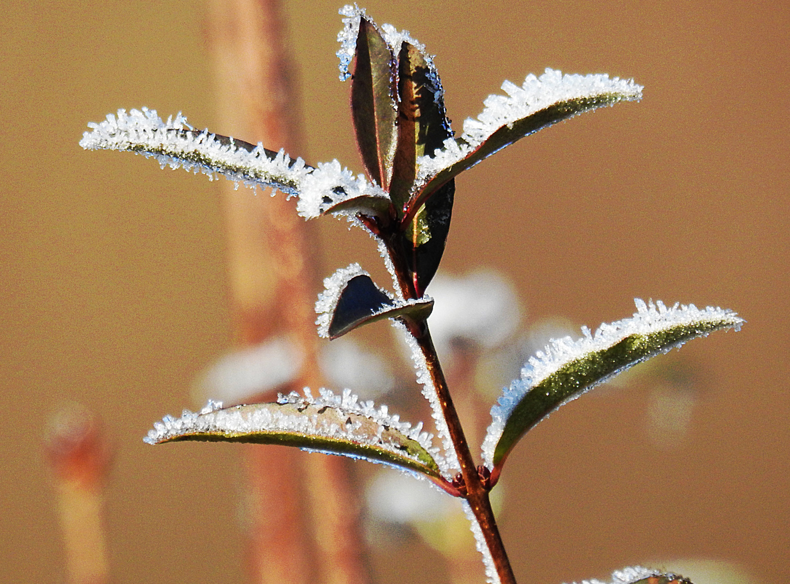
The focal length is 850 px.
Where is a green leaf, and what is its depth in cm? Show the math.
Position in the image: (310, 430)
Edge pixels: (157, 423), (429, 439)
Span in the image = √((429 - 157)² + (439 - 423)²) = 272 px
True span ≈ 2.9 cm
Depth = focal length · true span / span in the image = 850 · 2.9 / 272 = 9.1 cm
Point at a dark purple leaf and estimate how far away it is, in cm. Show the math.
Position in the image: (374, 102)
Edge pixels: (370, 21), (382, 187)
Span in the image = √((382 - 370)² + (187 - 21)²) = 166 px
True span ≈ 1.9 cm
Depth = focal length · true span / span in the image = 850 · 1.9 / 166 = 9.7 cm
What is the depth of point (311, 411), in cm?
9.2
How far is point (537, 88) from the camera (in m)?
0.086
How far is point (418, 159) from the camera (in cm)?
9.4
